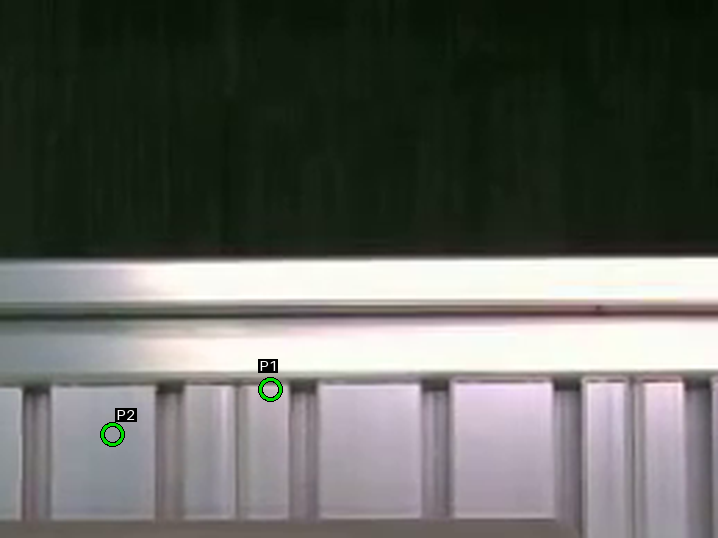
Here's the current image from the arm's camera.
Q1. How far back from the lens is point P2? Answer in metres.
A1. 0.329 m

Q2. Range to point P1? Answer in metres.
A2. 0.329 m

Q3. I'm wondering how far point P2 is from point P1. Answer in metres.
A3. 0.048 m

